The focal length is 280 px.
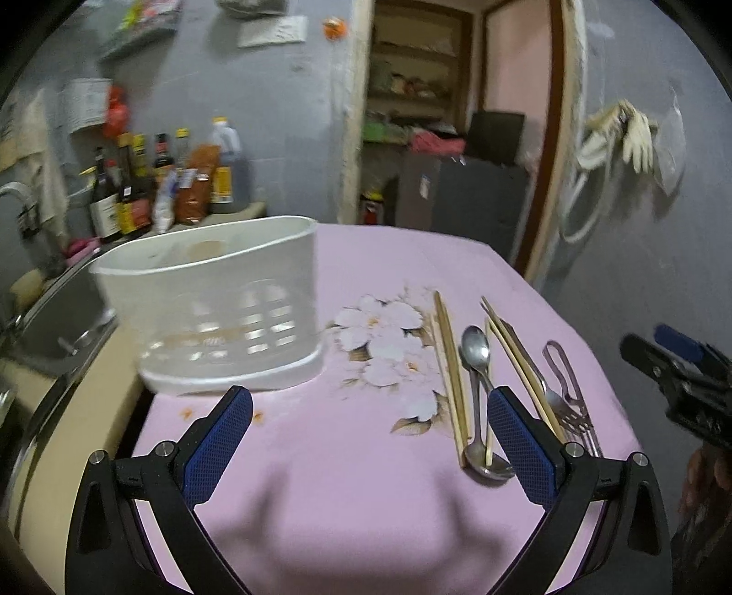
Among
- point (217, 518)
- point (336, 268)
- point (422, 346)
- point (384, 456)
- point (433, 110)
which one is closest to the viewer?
point (217, 518)

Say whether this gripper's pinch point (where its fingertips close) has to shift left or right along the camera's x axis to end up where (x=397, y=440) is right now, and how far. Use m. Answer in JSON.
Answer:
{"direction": "right", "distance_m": 0.023}

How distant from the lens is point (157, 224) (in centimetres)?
50.8

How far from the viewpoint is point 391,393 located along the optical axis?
229mm

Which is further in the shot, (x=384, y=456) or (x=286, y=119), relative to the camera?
(x=286, y=119)

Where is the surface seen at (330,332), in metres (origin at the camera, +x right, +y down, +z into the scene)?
(-0.039, 0.025, 0.293)

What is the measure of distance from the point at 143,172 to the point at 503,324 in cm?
85.5

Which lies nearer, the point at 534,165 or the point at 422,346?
the point at 422,346

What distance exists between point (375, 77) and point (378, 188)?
85.1 centimetres

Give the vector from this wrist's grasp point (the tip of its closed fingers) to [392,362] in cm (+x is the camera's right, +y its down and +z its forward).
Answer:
(2.4, 1.5, 12.8)

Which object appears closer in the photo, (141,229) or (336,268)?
(336,268)

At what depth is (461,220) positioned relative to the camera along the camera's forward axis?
1161 mm

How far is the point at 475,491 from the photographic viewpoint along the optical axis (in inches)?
6.25

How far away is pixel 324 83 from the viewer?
0.54 m

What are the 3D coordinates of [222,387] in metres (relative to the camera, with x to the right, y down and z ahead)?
(-0.122, 0.067, 0.209)

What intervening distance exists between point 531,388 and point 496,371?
0.04m

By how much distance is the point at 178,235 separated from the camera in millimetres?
198

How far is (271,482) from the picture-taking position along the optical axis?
15.8 cm

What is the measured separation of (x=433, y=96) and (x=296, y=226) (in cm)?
202.0

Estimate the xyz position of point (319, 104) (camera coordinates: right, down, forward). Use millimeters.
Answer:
(-122, -520, 569)

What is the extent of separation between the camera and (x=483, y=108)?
137.2cm

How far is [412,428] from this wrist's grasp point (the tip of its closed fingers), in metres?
0.10

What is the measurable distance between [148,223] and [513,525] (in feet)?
2.74

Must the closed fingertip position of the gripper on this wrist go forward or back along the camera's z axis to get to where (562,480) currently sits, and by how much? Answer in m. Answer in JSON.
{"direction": "back", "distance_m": 0.078}

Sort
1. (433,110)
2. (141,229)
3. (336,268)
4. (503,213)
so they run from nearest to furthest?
(336,268)
(141,229)
(503,213)
(433,110)

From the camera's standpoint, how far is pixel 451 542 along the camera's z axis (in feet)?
0.42

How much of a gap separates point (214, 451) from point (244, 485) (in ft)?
0.38
